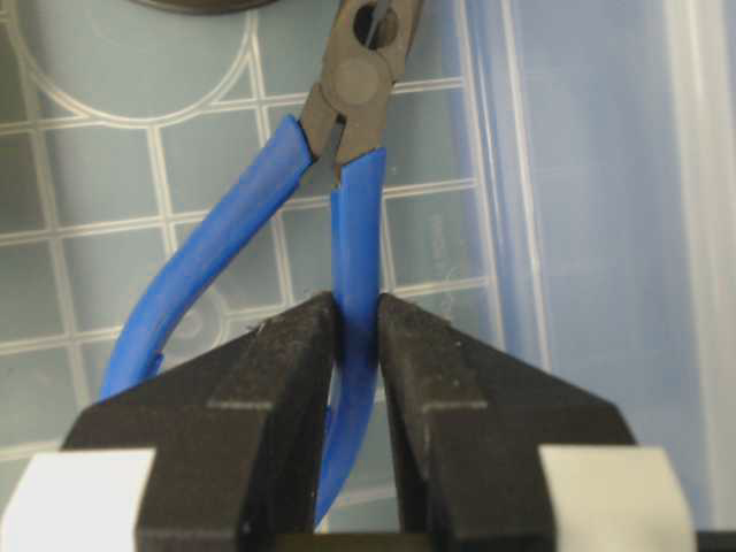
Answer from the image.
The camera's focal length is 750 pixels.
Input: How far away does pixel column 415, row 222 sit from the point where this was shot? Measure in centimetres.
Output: 18.4
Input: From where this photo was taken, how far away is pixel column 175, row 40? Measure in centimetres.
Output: 17.5
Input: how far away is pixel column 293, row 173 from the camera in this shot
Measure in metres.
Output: 0.148
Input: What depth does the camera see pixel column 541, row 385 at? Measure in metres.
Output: 0.098
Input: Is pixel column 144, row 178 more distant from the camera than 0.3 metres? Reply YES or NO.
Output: NO
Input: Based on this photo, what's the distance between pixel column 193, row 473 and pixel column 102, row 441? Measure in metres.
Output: 0.011
